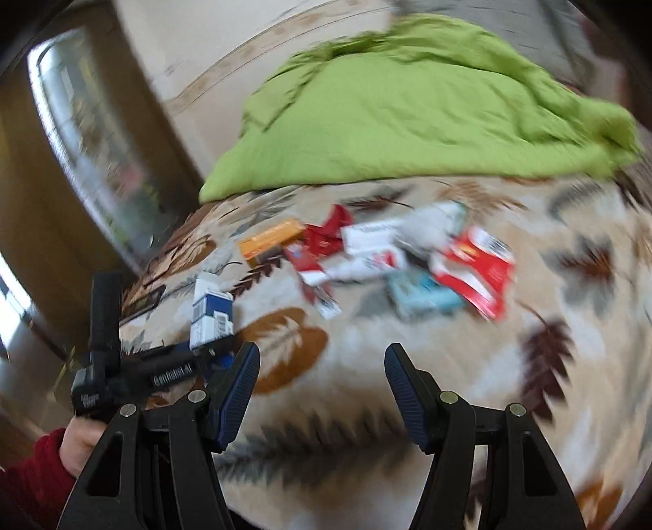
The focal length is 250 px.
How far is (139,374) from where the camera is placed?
13.8 cm

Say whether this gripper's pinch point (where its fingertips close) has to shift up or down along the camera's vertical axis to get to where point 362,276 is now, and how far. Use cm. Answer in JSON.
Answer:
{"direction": "up", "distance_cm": 4.2}

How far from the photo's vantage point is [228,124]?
95.2cm

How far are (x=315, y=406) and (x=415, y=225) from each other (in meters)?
0.203

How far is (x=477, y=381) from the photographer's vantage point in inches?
6.14

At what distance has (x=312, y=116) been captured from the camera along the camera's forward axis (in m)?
0.522

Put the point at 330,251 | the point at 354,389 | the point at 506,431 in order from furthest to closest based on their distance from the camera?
the point at 330,251, the point at 354,389, the point at 506,431

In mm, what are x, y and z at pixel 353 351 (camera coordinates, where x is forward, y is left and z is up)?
(224, -30, -64)

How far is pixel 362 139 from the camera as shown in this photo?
1.581ft

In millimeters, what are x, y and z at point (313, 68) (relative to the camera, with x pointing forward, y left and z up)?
(510, 22, 594)

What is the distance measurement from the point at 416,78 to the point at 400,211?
40.4 centimetres

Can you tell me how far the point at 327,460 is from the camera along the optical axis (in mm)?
156

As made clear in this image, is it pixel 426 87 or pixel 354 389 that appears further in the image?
pixel 426 87

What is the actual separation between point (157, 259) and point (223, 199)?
28.1cm

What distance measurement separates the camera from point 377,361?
206 mm

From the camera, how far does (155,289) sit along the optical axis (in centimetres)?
47.7

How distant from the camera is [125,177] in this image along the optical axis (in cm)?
76.2

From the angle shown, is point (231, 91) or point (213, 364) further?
point (231, 91)

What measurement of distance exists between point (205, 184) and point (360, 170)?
0.546 meters

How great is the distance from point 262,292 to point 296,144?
410mm

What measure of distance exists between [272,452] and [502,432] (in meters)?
0.183

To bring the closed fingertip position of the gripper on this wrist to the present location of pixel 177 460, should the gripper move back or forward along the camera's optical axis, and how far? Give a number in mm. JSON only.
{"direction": "back", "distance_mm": 84}

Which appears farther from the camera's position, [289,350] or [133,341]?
[133,341]

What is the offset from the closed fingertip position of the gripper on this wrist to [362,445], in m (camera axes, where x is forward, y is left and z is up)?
(0.027, -0.029, -0.085)

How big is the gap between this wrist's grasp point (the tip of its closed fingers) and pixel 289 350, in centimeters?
13.0

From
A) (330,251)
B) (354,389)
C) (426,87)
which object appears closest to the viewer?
(354,389)

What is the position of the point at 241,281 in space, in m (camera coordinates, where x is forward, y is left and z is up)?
(0.369, 0.121, 0.001)
